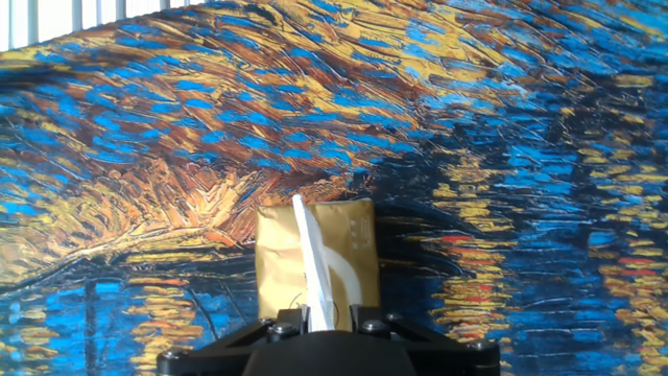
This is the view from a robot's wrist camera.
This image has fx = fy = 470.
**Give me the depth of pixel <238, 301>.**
38.8 cm

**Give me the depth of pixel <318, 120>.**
40.6 cm

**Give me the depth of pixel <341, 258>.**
33.1 cm

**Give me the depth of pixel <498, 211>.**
39.3 cm

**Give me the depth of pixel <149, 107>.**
40.9 cm

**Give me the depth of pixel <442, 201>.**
39.6 cm

